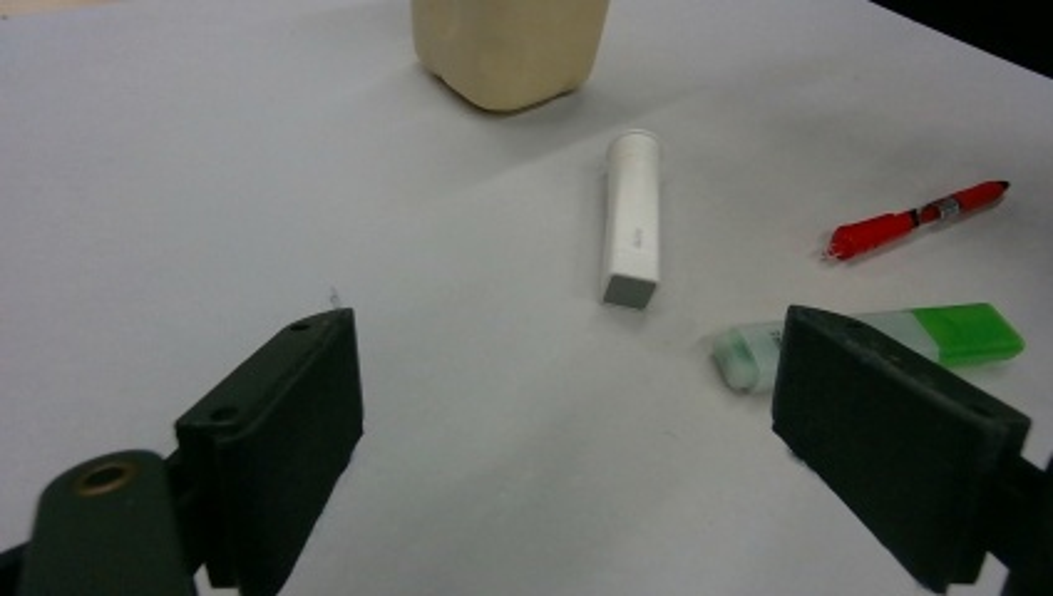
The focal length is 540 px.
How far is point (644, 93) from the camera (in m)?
0.327
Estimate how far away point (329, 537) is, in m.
0.145
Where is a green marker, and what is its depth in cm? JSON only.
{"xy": [962, 336], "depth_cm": 20.4}
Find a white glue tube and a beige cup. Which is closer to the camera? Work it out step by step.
White glue tube: at (629, 249), depth ~ 20.6 cm
Beige cup: at (510, 48), depth ~ 25.2 cm
Comparison: 20.6 < 25.2
Answer: white glue tube
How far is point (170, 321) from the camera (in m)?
0.182
